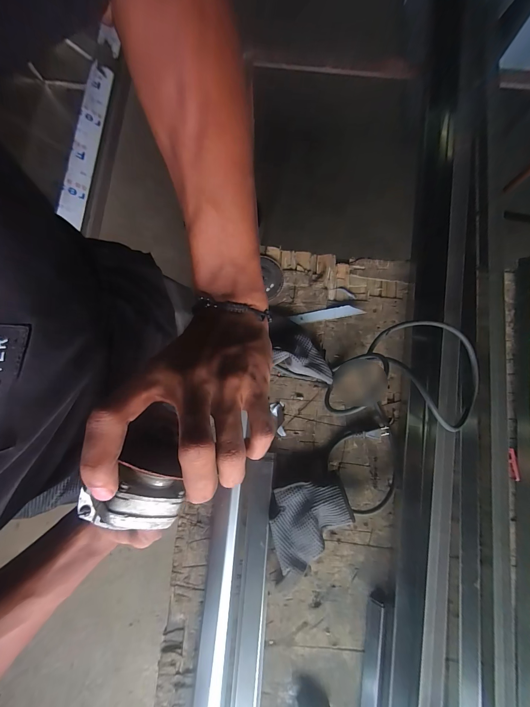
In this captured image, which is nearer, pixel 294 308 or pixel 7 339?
pixel 7 339

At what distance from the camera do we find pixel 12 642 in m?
0.25

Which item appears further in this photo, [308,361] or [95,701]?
[95,701]

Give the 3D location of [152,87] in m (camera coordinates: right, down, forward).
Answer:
(-0.073, -0.172, 0.182)

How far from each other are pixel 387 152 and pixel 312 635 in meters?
1.63

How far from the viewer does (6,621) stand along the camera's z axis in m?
0.25

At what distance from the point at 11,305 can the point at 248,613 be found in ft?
1.77

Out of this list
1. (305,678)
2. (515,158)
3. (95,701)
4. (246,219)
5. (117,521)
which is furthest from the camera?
(515,158)

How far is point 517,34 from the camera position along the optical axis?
3.887 feet

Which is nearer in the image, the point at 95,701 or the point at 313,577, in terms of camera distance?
the point at 313,577

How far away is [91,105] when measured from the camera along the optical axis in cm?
143.1

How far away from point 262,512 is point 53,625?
53.89 inches

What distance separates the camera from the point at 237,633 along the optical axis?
17.94 inches

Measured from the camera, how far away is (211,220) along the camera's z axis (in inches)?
8.25

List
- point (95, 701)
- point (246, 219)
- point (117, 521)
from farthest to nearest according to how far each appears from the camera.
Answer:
point (95, 701), point (246, 219), point (117, 521)

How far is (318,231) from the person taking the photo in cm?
153.6

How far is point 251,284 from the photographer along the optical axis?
0.22m

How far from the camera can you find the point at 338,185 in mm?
1392

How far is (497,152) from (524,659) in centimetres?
185.3

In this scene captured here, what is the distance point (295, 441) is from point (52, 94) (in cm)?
246.5

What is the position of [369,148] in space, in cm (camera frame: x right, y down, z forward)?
(46.5, -91.3, 125.2)

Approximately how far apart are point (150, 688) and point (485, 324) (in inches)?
68.21

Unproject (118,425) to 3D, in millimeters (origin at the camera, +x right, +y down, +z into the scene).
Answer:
(-79, 39, 152)
